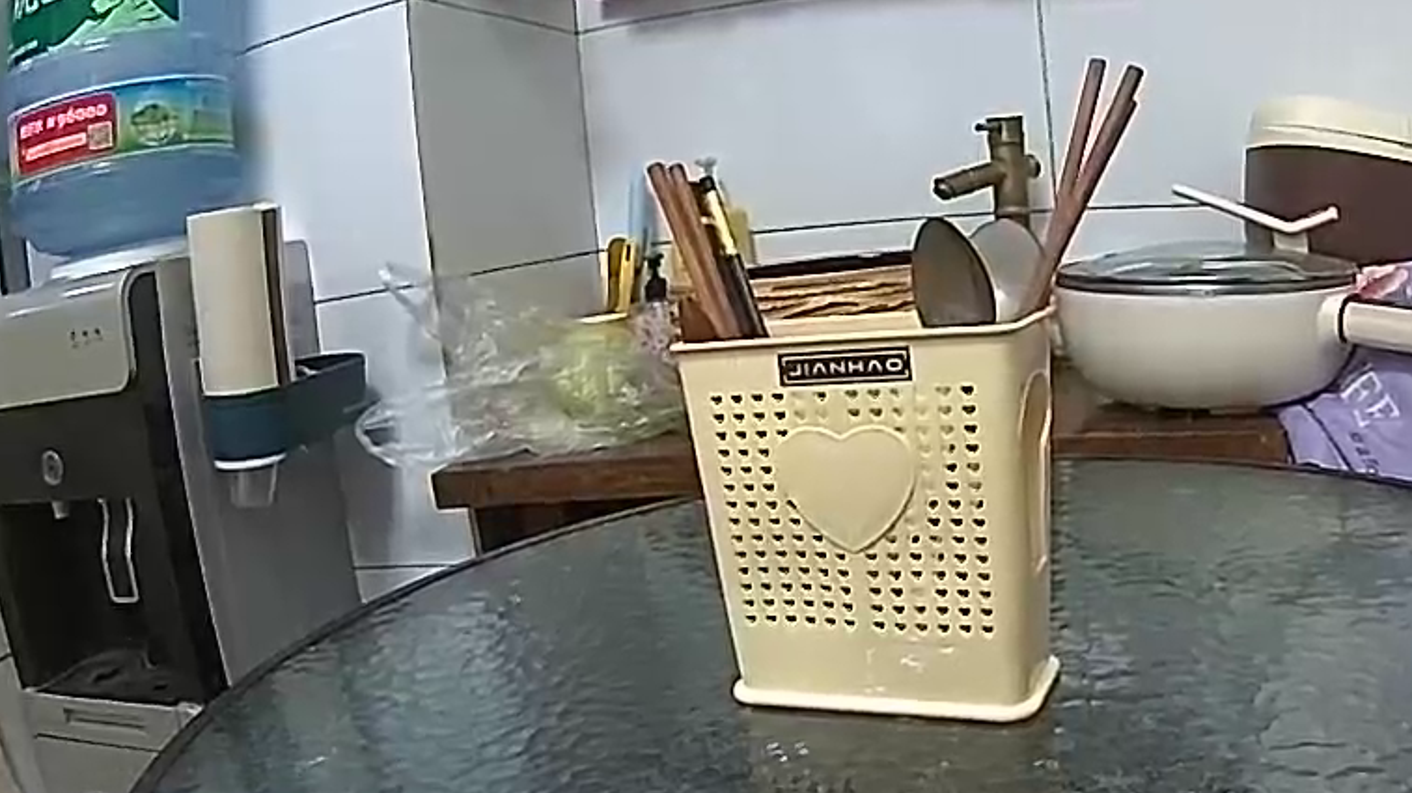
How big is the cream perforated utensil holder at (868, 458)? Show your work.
True span ≈ 16.0 cm
Edges: (861, 318), (869, 712)
Span in pixels = √((869 - 861)² + (712 - 318)²) = 394 px
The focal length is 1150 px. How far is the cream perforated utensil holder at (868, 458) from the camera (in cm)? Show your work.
Depth = focal length · true span / span in pixels = 1150 · 16.0 / 394 = 46.7 cm
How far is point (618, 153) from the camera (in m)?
1.41
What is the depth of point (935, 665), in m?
0.46
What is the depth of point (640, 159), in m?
1.40
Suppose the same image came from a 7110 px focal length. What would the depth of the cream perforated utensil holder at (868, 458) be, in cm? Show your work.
Depth = focal length · true span / span in pixels = 7110 · 16.0 / 394 = 288.7 cm
